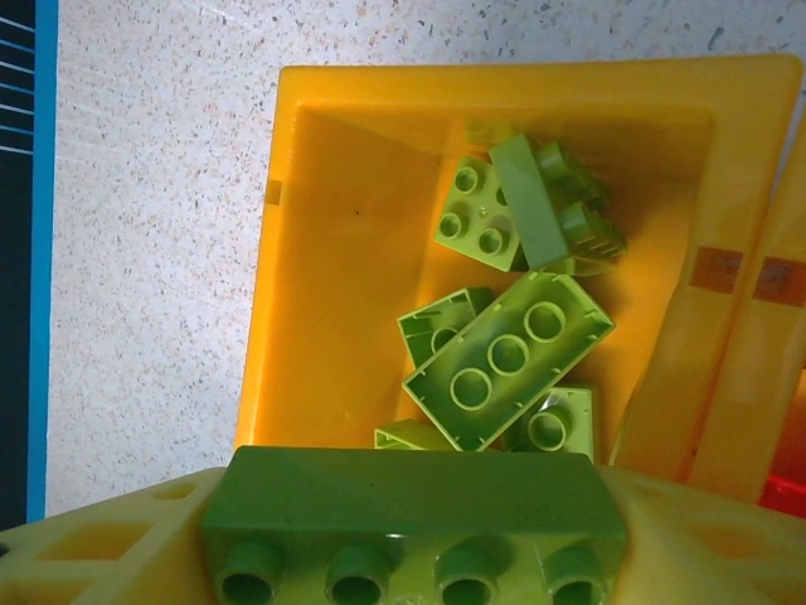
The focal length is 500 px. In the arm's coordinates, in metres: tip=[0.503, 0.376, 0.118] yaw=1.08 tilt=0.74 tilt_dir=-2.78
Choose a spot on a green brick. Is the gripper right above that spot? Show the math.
Green brick: pixel (476, 227)
Going straight down, the gripper lands at: (412, 490)
Gap right in the image ≈ -0.025 m (as if seen from straight overhead; perspective puts the point's pixel right of the landing spot)
Gap up in the image ≈ 0.062 m
Image right, in the arm's axes = (cos(yaw), sin(yaw)) = (cos(1.08), sin(1.08)) = (0.471, 0.882)
Image up, in the arm's axes = (-sin(yaw), cos(yaw)) = (-0.882, 0.471)
Move = gap right * image right + gap up * image up = -0.025 * (0.471, 0.882) + 0.062 * (-0.882, 0.471) = (-0.066, 0.007) m
New position = tip + move = (0.503, 0.376) + (-0.066, 0.007) = (0.437, 0.383) m
Distance to move = sqrt((-0.066)^2 + 0.007^2) = 0.066 m
Lined up (within 0.02 m)? 0.066 >= 0.02, so no
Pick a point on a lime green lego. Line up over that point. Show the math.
Lime green lego: pixel (499, 366)
Going straight down, the gripper lands at: (412, 490)
Gap right in the image ≈ -0.013 m (as if seen from straight overhead; perspective puts the point's pixel right of the landing spot)
Gap up in the image ≈ 0.016 m
Image right, in the arm's axes = (cos(yaw), sin(yaw)) = (cos(1.08), sin(1.08)) = (0.471, 0.882)
Image up, in the arm's axes = (-sin(yaw), cos(yaw)) = (-0.882, 0.471)
Move = gap right * image right + gap up * image up = -0.013 * (0.471, 0.882) + 0.016 * (-0.882, 0.471) = (-0.020, -0.004) m
New position = tip + move = (0.503, 0.376) + (-0.020, -0.004) = (0.483, 0.372) m
Distance to move = sqrt((-0.020)^2 + (-0.004)^2) = 0.02040 m
Lined up before the move (within 0.02 m)? 0.02040 >= 0.02, so no
